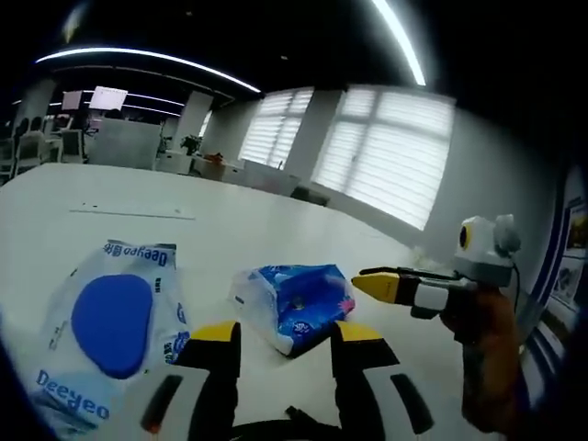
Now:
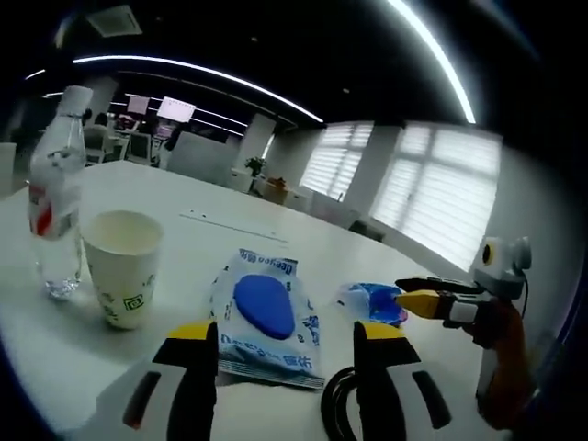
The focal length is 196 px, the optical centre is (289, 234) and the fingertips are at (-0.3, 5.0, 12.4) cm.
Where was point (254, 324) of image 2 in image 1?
[88, 355]
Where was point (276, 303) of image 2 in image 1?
[128, 317]
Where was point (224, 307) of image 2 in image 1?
[53, 330]
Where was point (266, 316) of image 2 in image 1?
[107, 340]
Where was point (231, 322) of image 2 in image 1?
[59, 352]
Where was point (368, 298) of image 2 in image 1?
[273, 290]
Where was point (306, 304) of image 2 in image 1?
[175, 312]
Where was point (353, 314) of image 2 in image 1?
[254, 318]
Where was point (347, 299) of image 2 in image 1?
[246, 294]
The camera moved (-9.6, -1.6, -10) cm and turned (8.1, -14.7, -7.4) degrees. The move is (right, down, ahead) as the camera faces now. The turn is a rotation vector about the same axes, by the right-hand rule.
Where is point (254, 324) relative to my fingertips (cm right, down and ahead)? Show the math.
In image 1: (88, 355)
Lens distortion: too large to triangulate
Depth by eye ~ 18.0 cm
Right of the camera ~ -3.6 cm
Down from the camera ~ 9.1 cm
Offset = (right, down, depth) - fingertips = (-3.6, 9.1, 18.0) - (-0.3, 5.0, 12.4) = (-3.3, 4.1, 5.6) cm
Between the fingers? no
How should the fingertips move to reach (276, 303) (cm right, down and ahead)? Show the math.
In image 1: (128, 317)
Lens distortion: too large to triangulate
Depth by eye ~ 22.5 cm
Right of the camera ~ -1.6 cm
Down from the camera ~ 8.4 cm
Offset = (right, down, depth) - fingertips = (-1.6, 8.4, 22.5) - (-0.3, 5.0, 12.4) = (-1.3, 3.4, 10.1) cm
Between the fingers? no
